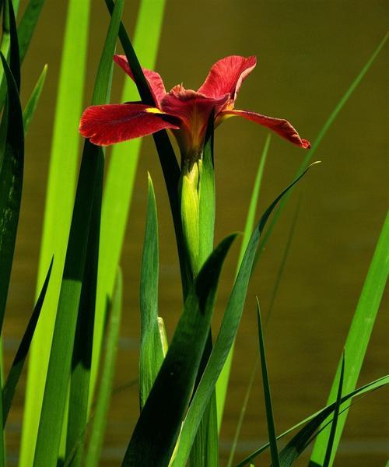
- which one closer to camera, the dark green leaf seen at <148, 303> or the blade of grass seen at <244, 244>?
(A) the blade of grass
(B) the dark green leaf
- (B) the dark green leaf
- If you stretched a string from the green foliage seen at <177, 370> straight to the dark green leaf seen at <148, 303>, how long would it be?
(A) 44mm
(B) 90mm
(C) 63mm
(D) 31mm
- (C) 63mm
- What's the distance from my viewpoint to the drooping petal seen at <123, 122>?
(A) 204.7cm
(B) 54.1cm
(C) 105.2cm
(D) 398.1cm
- (B) 54.1cm
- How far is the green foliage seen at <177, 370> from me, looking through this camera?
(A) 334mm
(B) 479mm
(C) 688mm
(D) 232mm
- (B) 479mm
